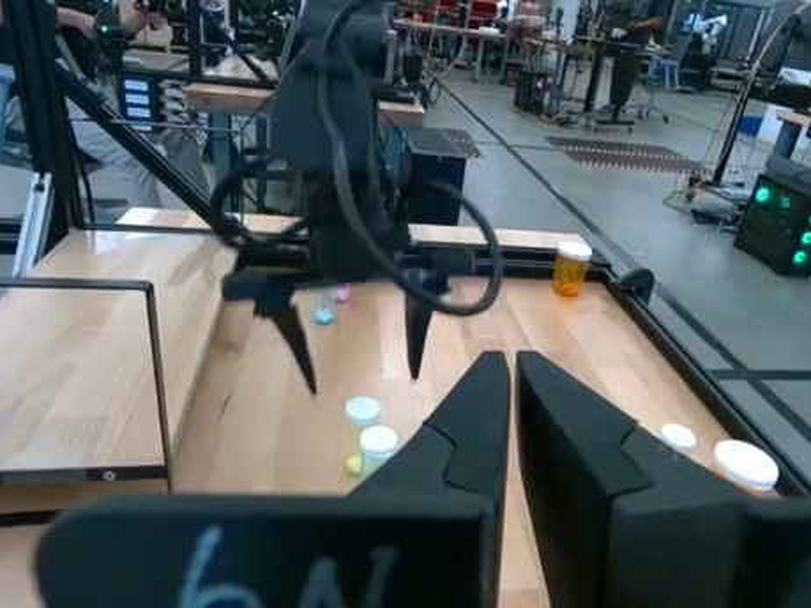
Prompt: My fingers need to get to the white cap seen at x=746, y=463. Left or right, up or down, forward or back, by how much each in inches? Answer in JSON. Count right and down and forward as positive.
Response: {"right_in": 8.4, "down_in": 8.8, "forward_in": 10.3}

